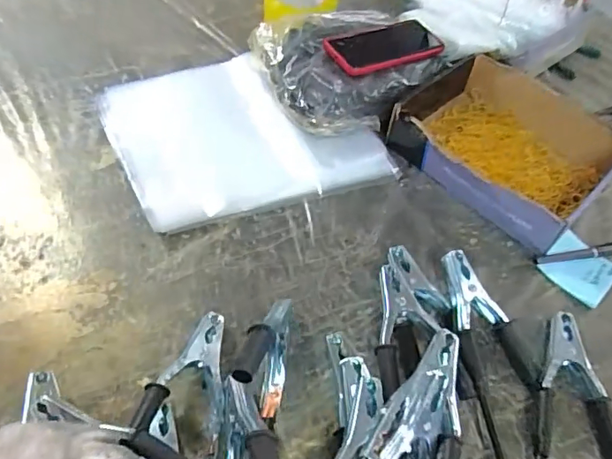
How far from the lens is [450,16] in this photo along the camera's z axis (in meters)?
0.756

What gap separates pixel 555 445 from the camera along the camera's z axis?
469mm

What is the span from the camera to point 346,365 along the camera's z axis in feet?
1.511

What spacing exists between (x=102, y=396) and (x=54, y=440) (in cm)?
12.1

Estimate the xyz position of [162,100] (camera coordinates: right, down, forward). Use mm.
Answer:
(-198, -180, 695)

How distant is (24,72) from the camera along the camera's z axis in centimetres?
73.1

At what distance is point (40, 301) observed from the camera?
0.525 metres

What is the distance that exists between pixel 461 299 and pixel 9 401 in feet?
1.437

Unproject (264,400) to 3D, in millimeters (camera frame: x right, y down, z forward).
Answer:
(-37, 153, 453)

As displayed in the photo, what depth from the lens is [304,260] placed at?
1.858 ft

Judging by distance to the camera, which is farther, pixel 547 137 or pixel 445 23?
pixel 445 23

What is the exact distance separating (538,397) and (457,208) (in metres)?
0.237

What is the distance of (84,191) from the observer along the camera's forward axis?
0.611 m

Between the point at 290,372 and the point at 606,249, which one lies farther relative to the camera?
the point at 606,249

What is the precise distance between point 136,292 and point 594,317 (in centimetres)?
49.6

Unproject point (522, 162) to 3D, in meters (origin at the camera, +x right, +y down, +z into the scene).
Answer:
(0.280, -0.086, 0.635)

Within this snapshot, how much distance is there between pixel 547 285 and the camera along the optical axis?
0.562m

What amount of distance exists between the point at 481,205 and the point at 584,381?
21.7cm

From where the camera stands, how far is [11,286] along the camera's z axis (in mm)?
533

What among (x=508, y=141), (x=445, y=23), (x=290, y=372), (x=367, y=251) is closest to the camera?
(x=290, y=372)

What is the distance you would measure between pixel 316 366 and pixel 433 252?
0.193m

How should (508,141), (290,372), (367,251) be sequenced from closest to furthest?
1. (290,372)
2. (367,251)
3. (508,141)

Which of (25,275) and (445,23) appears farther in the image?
(445,23)
